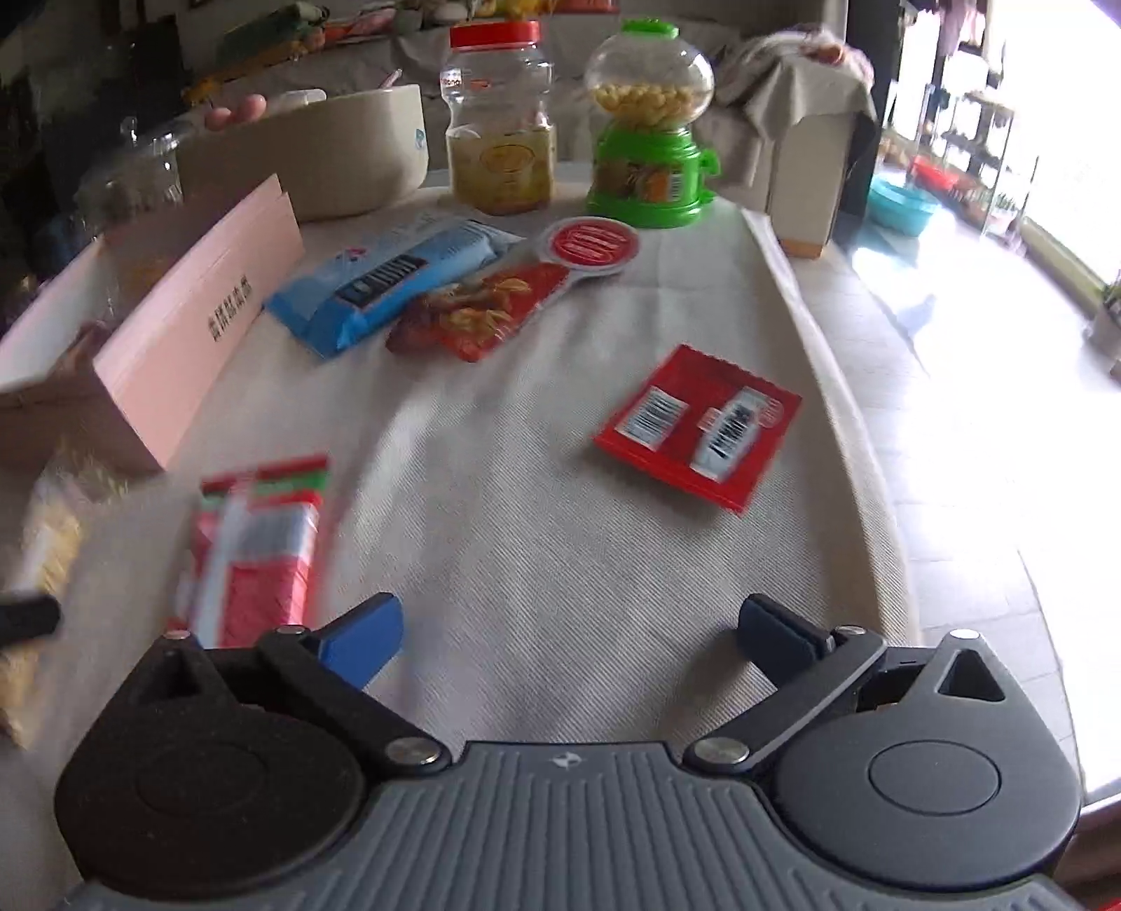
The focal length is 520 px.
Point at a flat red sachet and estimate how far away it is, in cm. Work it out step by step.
Position in the image: (700, 424)
Edge pixels: (636, 392), (772, 460)
Apparent size = sqrt((772 - 636)**2 + (460 - 392)**2) = 152 px
Actual size ~ 6.1 cm
Depth = focal length * actual size / apparent size = 520 * 6.1 / 152 = 20.9 cm
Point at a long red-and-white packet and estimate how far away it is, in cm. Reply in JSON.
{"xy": [256, 547], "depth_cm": 16.1}
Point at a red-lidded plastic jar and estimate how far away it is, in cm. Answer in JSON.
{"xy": [501, 118], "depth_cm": 29.7}
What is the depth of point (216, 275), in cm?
22.1
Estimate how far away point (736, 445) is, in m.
0.190
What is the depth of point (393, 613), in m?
0.130
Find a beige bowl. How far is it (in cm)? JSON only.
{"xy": [315, 154], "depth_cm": 30.9}
